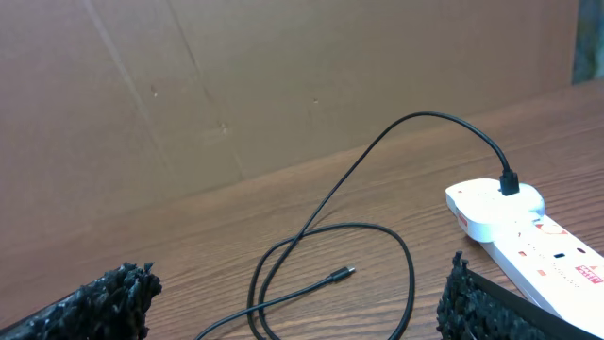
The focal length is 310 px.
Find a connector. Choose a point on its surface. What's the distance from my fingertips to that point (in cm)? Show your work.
Where the fingertips would meet: at (298, 281), depth ≈ 9.5 cm
Connector: at (508, 178), depth ≈ 27.6 cm
Forward = object depth - fingertip depth = 27.6 - 9.5 = 18.1 cm
Right of the fingertips ≈ 19.0 cm
Down from the fingertips ≈ -2.5 cm
Total distance = √(forward² + right² + down²) = √(18.1² + 19.0² + (-2.5)²) = 26.4 cm
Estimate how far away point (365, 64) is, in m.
0.570
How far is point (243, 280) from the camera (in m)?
0.383
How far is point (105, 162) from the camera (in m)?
0.656
